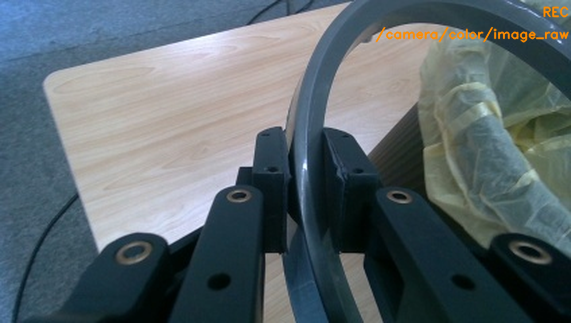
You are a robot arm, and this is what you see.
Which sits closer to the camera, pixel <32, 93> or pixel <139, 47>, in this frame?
Pixel <32, 93>
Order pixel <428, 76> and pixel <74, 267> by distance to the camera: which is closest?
Pixel <428, 76>
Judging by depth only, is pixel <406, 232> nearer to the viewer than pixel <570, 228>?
Yep
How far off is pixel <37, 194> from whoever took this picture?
917mm
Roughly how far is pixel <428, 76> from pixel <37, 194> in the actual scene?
1142mm
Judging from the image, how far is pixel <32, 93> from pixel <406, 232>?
1374mm
